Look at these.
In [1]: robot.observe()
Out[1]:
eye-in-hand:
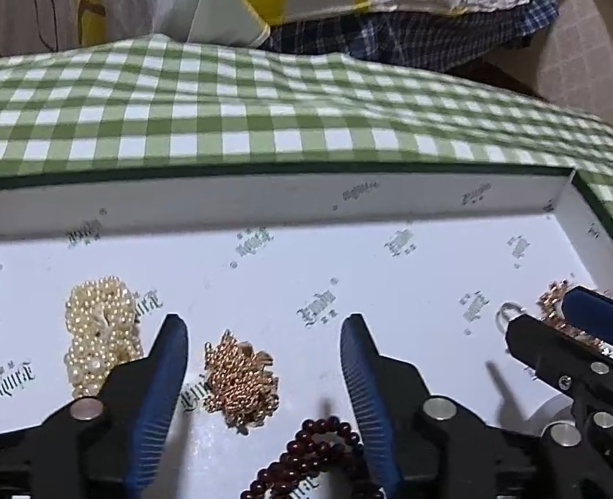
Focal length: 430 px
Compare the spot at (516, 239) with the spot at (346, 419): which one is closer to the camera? The spot at (346, 419)
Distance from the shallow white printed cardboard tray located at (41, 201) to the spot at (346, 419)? 6.0 in
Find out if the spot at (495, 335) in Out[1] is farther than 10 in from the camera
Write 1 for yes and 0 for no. 0
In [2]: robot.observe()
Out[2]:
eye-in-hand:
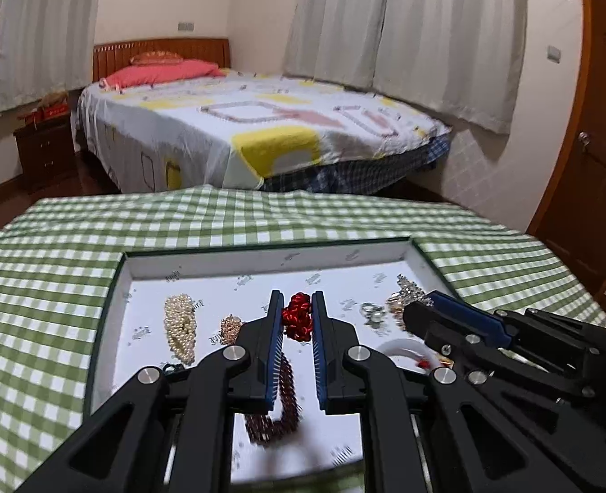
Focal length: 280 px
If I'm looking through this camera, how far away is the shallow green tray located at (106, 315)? 7.2 in
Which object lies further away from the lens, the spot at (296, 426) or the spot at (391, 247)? The spot at (391, 247)
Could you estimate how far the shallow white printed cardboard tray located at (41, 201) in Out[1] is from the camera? 6.3 in
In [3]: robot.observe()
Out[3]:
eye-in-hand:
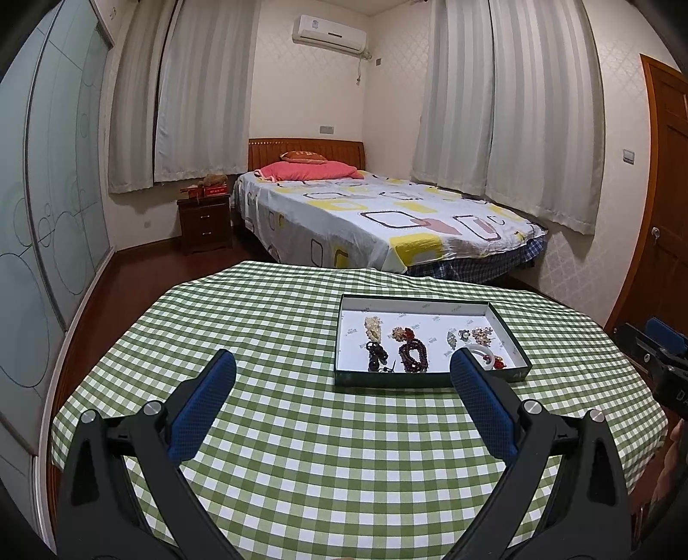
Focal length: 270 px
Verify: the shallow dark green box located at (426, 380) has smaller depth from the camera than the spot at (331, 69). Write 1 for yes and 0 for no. 1
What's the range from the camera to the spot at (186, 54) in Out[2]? 75.2 in
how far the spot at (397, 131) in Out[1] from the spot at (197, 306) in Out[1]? 6.3 in
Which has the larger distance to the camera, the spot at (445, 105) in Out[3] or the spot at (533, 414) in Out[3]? The spot at (445, 105) in Out[3]
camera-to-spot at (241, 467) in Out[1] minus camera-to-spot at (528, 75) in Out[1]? -50.9 in
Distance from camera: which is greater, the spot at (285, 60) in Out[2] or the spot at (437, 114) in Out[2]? The spot at (285, 60) in Out[2]
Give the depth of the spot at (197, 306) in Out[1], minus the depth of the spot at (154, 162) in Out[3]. -60.1 in
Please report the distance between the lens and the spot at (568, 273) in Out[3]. 52.9 in
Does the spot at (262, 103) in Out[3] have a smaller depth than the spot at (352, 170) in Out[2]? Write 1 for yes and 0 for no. 0
